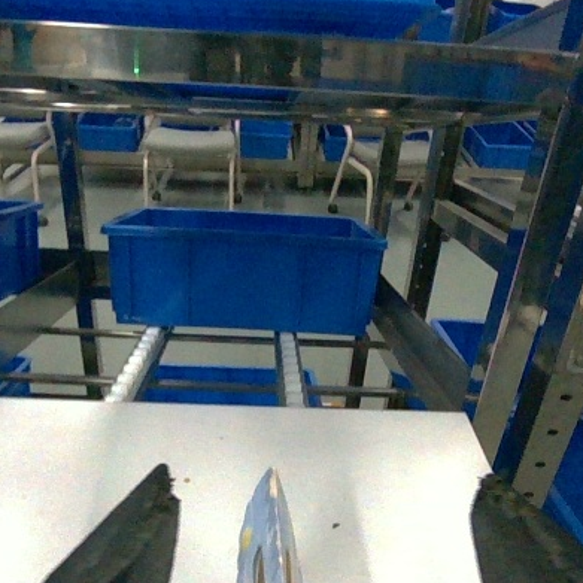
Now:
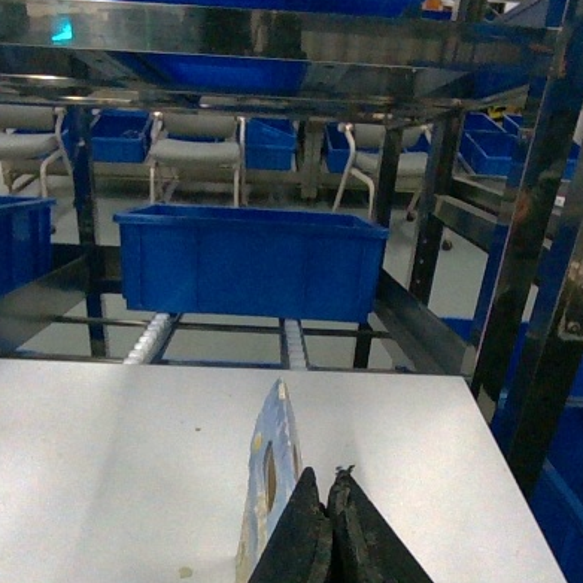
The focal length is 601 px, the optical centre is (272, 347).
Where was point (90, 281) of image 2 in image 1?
[80, 287]
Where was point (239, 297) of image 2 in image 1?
[232, 310]
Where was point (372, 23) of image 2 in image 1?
[371, 48]
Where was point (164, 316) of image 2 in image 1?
[155, 331]
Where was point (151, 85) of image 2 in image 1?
[139, 98]
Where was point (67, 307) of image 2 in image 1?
[57, 316]
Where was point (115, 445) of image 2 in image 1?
[98, 500]
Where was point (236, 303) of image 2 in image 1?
[229, 316]
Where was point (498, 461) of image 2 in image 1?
hidden
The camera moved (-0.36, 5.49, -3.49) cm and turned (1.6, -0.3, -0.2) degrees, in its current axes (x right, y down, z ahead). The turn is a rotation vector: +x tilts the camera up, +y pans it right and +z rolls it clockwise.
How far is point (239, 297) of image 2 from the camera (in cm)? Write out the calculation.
Same point in image 1: (232, 310)
Lens distortion: small
Without the rotation = (232, 310) rotated by (-1.6, 0.3, 0.2) degrees = (235, 327)
Disparity in y = 327 - 297 = 30 px
Pixels from centre = 327 - 347 = -20 px
Depth = (focal length · move down - pixels from centre · move ahead) / disparity = (601 · 5.49 - (-20) · (-3.49)) / 30 = (3299.49 - 69.8) / 30 = 3229.69 / 30 = 107.7 cm
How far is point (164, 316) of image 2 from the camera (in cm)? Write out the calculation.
Same point in image 1: (155, 331)
Lens distortion: small
Without the rotation = (155, 331) rotated by (-1.6, 0.3, 0.2) degrees = (158, 347)
Disparity in y = 347 - 316 = 31 px
Pixels from centre = 347 - 347 = 0 px
Depth = (focal length · move down - pixels from centre · move ahead) / disparity = (601 · 5.49 - 0 · (-3.49)) / 31 = (3299.49 - 0) / 31 = 3299.49 / 31 = 106.4 cm
